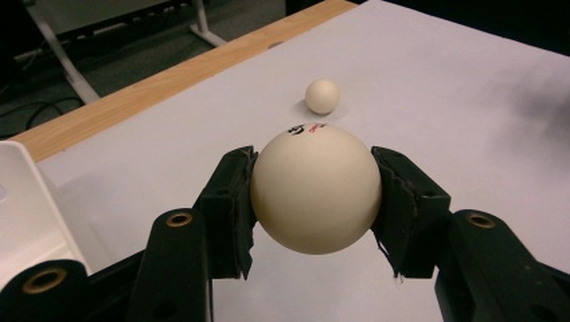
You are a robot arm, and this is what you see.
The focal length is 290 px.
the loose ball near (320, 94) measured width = 1.5 inches
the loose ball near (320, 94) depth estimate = 13.0 inches
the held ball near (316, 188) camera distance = 2.7 inches
